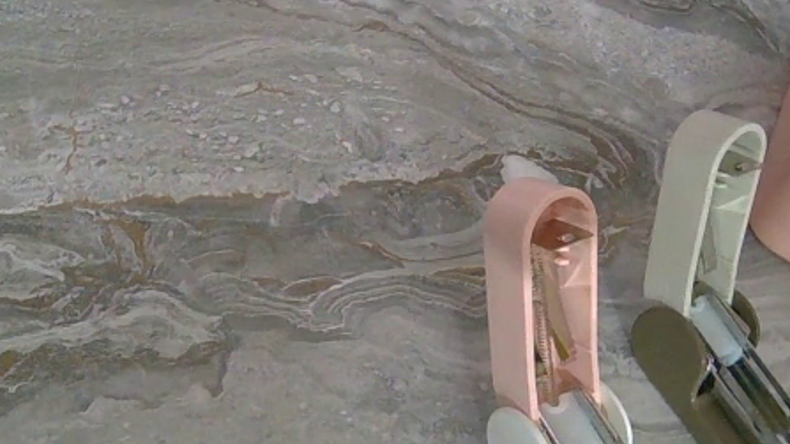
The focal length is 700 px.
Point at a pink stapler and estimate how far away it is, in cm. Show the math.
Position in the image: (561, 432)
Edge pixels: (489, 439), (621, 406)
Size in the image = sqrt((621 - 489)^2 + (439 - 406)^2) = 136 px
Actual size: about 3.4 cm
Depth = focal length * actual size / size in the image = 700 * 3.4 / 136 = 17.5 cm
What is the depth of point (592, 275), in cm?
16.3
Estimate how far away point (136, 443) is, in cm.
16.6
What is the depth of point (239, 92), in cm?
24.3
